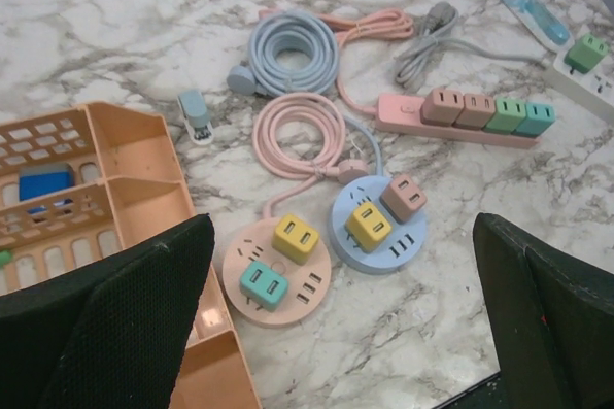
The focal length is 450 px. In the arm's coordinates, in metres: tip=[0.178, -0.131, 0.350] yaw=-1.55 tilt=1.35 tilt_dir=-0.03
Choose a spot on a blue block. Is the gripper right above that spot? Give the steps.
Blue block: pixel (45, 182)
Going straight down, the gripper lands at: (282, 335)
Error right in the image ≈ -0.239 m
Error up in the image ≈ 0.132 m
Image right, in the arm's axes = (cos(yaw), sin(yaw)) = (cos(-1.55), sin(-1.55)) = (0.021, -1.000)
Image up, in the arm's axes = (-sin(yaw), cos(yaw)) = (1.000, 0.021)
Move = error right * image right + error up * image up = -0.239 * (0.021, -1.000) + 0.132 * (1.000, 0.021) = (0.127, 0.242) m
New position = tip + move = (0.178, -0.131) + (0.127, 0.242) = (0.305, 0.111) m
Distance to move = sqrt(0.127^2 + 0.242^2) = 0.273 m
Lined up (within 0.02 m)? 0.273 >= 0.02, so no
